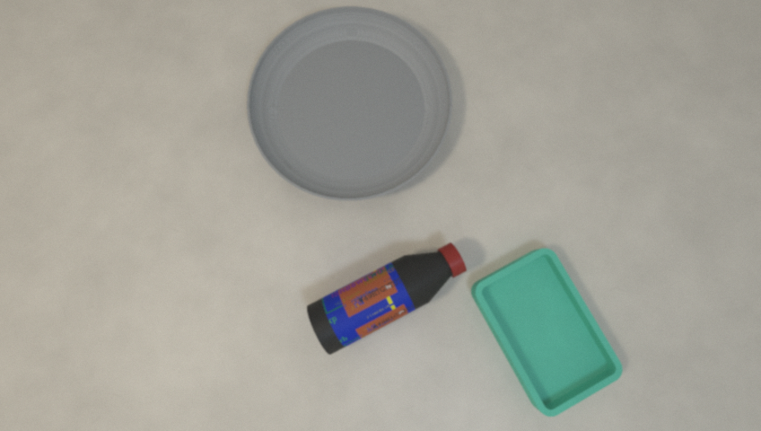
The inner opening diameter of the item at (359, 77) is 196 millimeters.
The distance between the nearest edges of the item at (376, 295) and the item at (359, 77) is 59 millimeters.
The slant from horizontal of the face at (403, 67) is 1 degree.
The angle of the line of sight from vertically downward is 9 degrees.
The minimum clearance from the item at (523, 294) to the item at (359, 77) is 114 millimeters.
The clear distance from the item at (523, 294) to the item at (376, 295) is 17 millimeters.
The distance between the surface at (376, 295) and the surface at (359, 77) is 224 millimeters.
